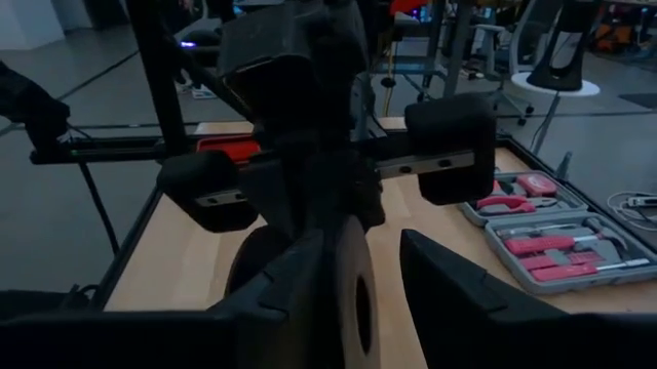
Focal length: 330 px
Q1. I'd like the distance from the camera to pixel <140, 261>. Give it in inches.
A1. 17.9

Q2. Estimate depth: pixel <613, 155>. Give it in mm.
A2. 2536

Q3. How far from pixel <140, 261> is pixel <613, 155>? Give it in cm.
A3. 321.8

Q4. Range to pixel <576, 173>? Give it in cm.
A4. 229.2

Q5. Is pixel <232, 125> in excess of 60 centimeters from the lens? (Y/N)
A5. Y.

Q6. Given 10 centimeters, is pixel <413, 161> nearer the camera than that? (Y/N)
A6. N.

